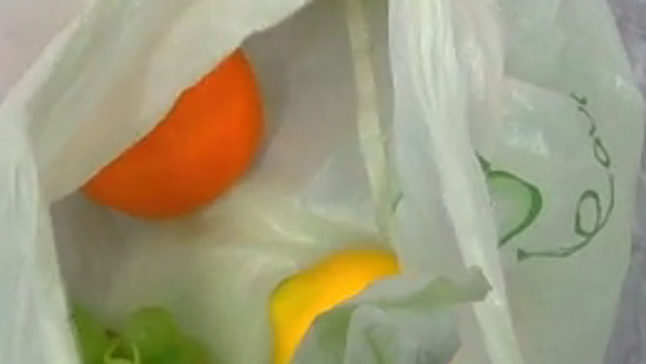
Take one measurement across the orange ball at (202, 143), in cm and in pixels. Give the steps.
Physical size ≈ 6.0 cm
Edges: (127, 215), (259, 91)
Size in the image = √((259 − 127)² + (215 − 91)²) = 181 px
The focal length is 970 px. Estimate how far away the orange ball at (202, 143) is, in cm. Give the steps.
Distance = focal length × physical size ÷ size in the image = 970 × 6.0 ÷ 181 = 32.2 cm
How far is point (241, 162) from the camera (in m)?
0.33
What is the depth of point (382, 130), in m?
0.34
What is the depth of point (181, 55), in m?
0.27
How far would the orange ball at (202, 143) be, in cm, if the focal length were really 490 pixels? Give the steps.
Distance = focal length × physical size ÷ size in the image = 490 × 6.0 ÷ 181 = 16.2 cm
